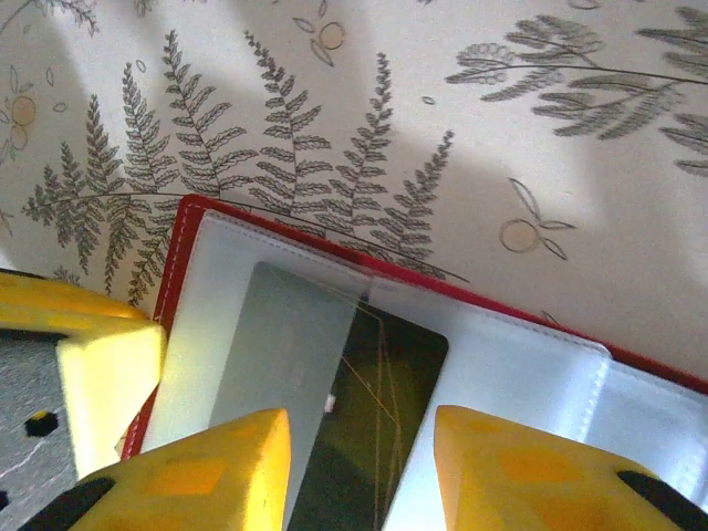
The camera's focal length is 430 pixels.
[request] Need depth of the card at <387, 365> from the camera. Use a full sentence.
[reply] Measured from the camera, the card at <387, 365> is 10.5 cm away.
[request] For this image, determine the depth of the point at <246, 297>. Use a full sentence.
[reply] The z-distance from the camera to the point at <246, 297> is 12.0 cm.
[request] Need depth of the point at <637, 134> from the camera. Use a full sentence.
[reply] Measured from the camera, the point at <637, 134> is 9.4 cm away.
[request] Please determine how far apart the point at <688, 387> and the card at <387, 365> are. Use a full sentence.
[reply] The estimated distance from the card at <387, 365> to the point at <688, 387> is 6.5 cm.
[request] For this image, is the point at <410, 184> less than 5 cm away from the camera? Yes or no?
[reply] no
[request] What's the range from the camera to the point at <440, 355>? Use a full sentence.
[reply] The range from the camera to the point at <440, 355> is 10.1 cm.
